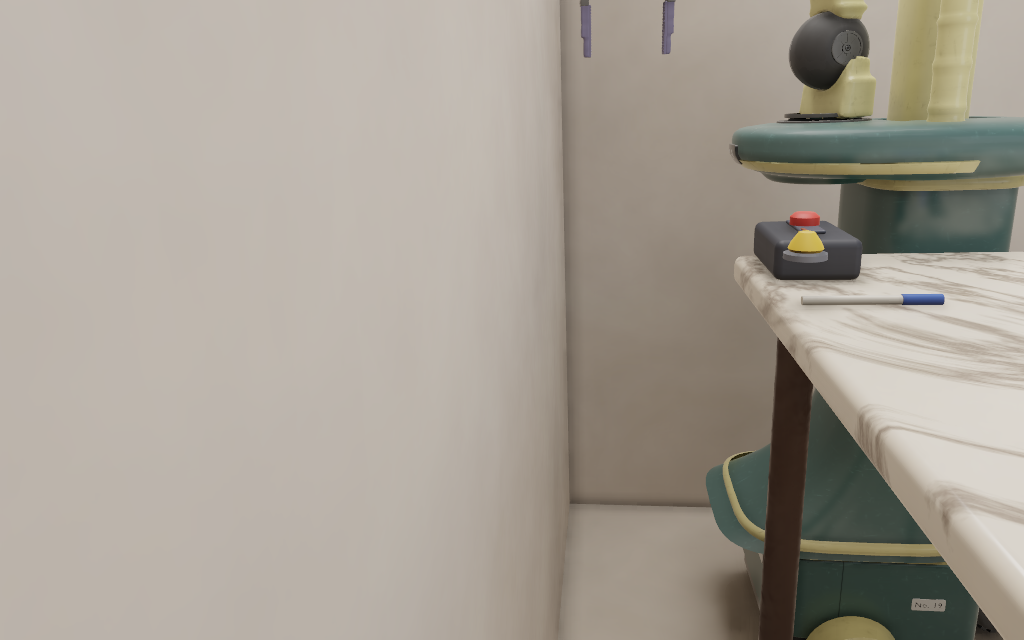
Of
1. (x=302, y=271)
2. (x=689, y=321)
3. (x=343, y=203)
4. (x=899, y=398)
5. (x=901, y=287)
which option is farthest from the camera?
(x=689, y=321)

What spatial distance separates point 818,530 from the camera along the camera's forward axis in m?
1.203

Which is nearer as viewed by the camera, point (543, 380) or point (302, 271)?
point (302, 271)

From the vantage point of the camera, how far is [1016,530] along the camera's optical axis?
367mm

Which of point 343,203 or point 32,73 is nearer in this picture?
point 32,73

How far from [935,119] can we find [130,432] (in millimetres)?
1117

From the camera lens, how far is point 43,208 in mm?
122

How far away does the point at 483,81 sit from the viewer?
1.854ft

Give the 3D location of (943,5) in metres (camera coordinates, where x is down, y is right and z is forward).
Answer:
(-0.416, 0.571, 0.969)

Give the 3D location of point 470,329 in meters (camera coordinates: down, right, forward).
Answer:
(0.007, -0.029, 0.506)

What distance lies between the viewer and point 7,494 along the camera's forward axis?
114mm

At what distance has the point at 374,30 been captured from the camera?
0.297 metres

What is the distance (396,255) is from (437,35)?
6.09 inches

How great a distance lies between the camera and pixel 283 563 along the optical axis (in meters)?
0.211

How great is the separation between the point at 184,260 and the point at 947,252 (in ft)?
3.814

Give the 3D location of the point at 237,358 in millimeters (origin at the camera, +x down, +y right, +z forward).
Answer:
(10, -70, 185)

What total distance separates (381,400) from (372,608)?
0.082 metres

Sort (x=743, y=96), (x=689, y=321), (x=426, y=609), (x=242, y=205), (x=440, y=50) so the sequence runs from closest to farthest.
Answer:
1. (x=242, y=205)
2. (x=426, y=609)
3. (x=440, y=50)
4. (x=743, y=96)
5. (x=689, y=321)

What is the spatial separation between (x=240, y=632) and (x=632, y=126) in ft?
5.010

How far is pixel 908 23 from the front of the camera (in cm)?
110.4

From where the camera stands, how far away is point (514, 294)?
0.752 metres

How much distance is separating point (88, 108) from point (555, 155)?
1.297 meters

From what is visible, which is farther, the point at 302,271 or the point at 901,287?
the point at 901,287
